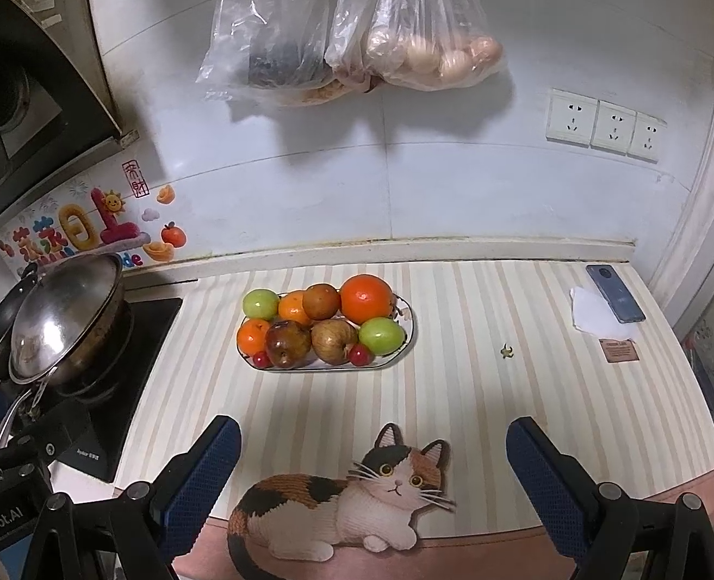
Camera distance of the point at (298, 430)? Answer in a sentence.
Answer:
The point at (298, 430) sits 40.9 cm from the camera.
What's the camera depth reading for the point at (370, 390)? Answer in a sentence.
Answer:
The point at (370, 390) lies at roughly 44.2 cm from the camera.
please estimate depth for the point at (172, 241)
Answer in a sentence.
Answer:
The z-distance from the camera to the point at (172, 241) is 62.7 cm.
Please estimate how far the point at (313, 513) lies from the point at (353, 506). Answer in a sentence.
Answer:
The estimated distance from the point at (353, 506) to the point at (313, 513) is 4.9 cm.
